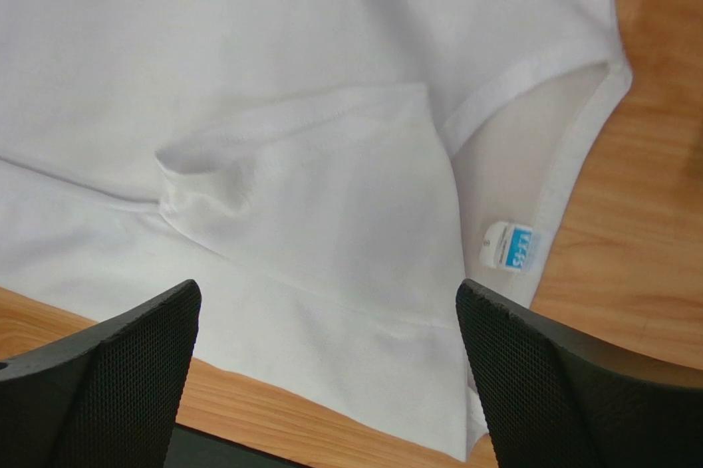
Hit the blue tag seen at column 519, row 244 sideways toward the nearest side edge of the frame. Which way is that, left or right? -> Right
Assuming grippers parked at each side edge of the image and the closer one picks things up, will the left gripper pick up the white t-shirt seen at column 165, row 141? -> Yes
